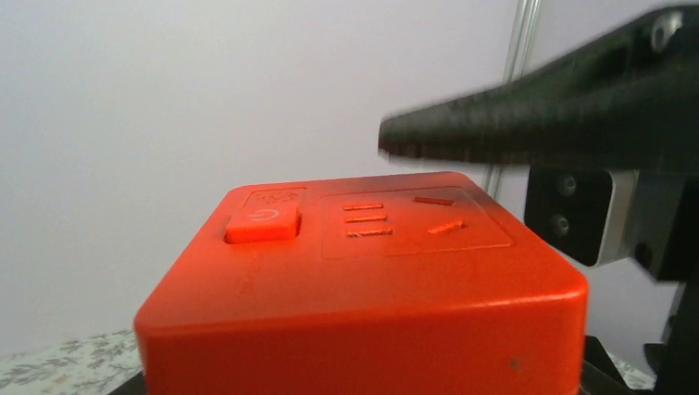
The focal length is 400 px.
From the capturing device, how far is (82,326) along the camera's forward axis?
0.520 metres

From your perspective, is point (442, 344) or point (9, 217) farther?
point (9, 217)

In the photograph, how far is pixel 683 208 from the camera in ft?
0.319

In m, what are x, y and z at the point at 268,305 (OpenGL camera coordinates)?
(-0.010, -0.014, -0.051)

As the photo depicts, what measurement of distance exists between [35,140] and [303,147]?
31.3cm

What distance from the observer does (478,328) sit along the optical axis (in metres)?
0.049

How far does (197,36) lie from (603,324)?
2.448 feet

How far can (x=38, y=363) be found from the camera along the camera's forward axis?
18.89 inches

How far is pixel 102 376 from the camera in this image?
470 mm

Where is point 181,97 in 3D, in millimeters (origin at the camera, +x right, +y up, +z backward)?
(-204, 122, -492)

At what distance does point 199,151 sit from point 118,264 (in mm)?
177

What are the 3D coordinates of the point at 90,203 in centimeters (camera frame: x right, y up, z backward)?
(-30.7, -0.8, -47.9)

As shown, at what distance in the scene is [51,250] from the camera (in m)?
0.475

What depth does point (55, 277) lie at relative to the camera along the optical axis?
0.486 meters

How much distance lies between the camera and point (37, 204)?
45.3 centimetres

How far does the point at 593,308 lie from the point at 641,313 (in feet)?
0.236

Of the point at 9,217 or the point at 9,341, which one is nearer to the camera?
the point at 9,217

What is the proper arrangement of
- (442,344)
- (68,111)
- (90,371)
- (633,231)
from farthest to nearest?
1. (90,371)
2. (68,111)
3. (633,231)
4. (442,344)

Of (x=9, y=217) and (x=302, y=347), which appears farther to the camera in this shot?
(x=9, y=217)

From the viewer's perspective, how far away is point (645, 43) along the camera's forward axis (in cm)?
8.9

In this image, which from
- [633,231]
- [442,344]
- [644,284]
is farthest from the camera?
[644,284]

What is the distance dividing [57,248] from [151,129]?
17.8cm

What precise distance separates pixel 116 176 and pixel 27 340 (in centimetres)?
22.9
